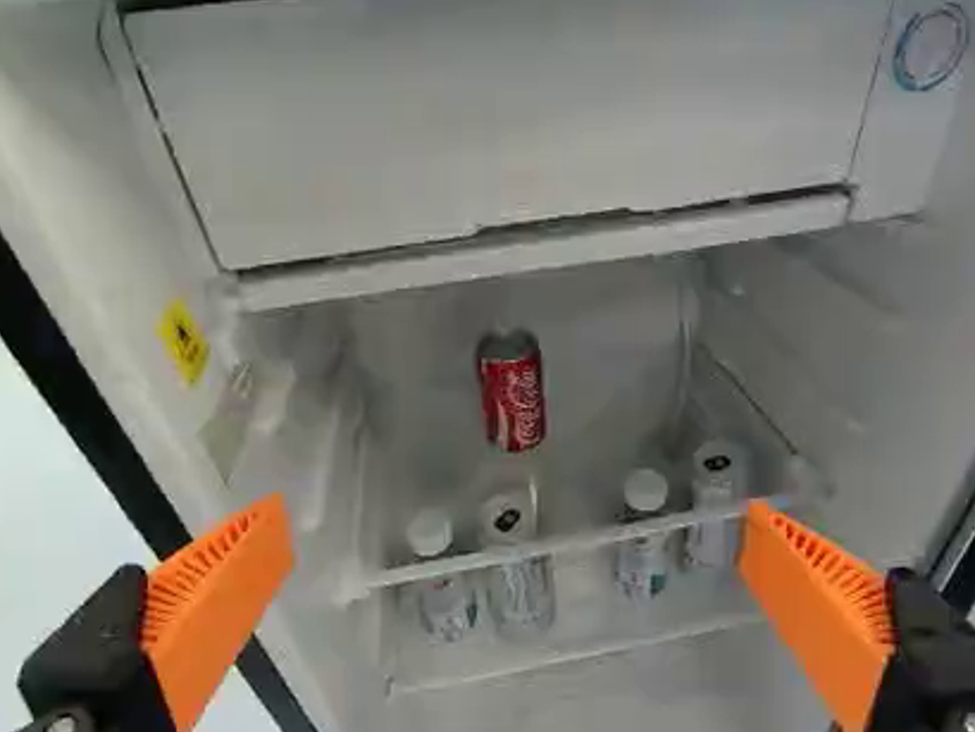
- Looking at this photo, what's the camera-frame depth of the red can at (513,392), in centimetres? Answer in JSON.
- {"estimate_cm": 51.8}
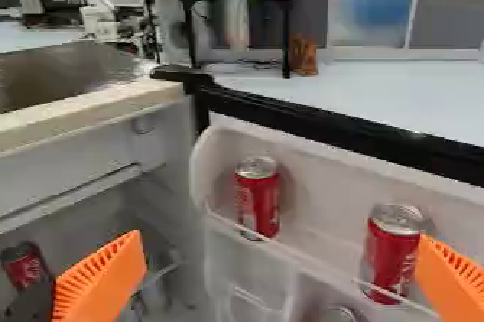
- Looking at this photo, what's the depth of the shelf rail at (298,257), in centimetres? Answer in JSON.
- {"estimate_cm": 42.9}
